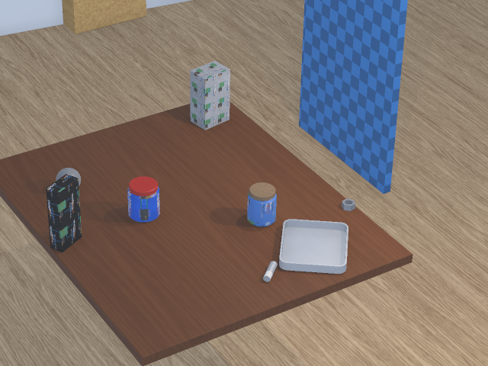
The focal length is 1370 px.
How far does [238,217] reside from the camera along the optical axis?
3.63 m

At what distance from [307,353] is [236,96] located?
5.190ft

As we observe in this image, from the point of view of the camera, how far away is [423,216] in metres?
4.83

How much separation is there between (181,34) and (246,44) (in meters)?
0.30

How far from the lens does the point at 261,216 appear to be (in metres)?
3.58

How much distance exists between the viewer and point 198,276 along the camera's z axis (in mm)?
3420

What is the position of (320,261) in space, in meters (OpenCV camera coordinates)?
(0.194, 0.200, 3.474)

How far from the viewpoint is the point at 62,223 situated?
3449 millimetres

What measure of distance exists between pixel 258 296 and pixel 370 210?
5.135 ft

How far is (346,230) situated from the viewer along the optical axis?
357.2cm

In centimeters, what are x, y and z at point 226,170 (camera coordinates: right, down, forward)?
(-4.8, -3.5, 382.5)

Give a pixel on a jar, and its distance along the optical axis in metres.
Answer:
(143, 199), 3.561 metres

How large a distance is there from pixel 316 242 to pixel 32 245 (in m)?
1.43

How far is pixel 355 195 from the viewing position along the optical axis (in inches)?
194.22

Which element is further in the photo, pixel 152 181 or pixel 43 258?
pixel 43 258

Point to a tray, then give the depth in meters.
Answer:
(314,246), 3.528 meters

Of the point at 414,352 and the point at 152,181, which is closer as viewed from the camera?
the point at 152,181

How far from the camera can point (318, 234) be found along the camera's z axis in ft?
11.72

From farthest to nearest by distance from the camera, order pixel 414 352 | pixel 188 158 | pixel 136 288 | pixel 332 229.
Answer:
pixel 414 352 > pixel 188 158 > pixel 332 229 > pixel 136 288
